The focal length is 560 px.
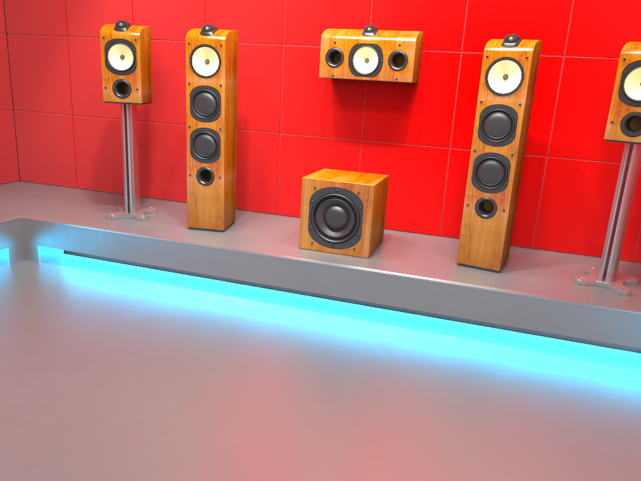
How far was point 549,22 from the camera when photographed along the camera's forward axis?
275 cm

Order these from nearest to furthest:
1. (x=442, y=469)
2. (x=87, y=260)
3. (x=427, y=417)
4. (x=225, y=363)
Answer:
(x=442, y=469) → (x=427, y=417) → (x=225, y=363) → (x=87, y=260)

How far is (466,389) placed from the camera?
6.71 feet

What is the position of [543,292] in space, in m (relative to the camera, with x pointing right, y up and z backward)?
(0.95, -0.22, -2.36)

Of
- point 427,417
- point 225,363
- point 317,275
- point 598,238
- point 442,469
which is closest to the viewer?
point 442,469

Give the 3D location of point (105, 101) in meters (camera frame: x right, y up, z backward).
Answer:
(-1.15, 0.74, -2.96)

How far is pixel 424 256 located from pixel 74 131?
253 centimetres

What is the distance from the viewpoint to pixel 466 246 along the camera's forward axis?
2.62 m

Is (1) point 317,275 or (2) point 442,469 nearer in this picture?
(2) point 442,469

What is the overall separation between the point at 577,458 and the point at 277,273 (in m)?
1.47

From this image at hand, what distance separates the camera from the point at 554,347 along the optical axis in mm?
2432

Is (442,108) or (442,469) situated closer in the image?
(442,469)

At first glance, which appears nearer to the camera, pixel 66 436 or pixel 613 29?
pixel 66 436

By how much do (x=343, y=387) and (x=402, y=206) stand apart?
145cm

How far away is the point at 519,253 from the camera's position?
293cm

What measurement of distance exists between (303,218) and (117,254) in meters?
1.02

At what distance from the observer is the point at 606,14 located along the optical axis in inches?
105

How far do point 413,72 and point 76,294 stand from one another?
6.52 feet

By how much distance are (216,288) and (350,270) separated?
2.51 feet

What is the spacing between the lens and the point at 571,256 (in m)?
2.93

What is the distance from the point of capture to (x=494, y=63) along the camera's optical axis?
2390 mm

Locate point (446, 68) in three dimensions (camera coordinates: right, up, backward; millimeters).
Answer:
(665, 911, -2943)

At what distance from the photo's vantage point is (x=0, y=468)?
151 cm
